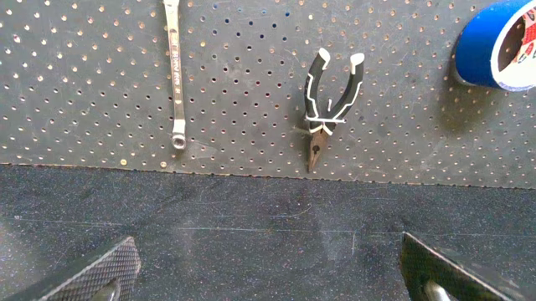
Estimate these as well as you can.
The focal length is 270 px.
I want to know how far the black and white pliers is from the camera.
31.6 centimeters
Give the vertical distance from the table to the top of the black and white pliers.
17.3 centimeters
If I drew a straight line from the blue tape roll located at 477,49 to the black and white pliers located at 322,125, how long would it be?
18.4 centimeters
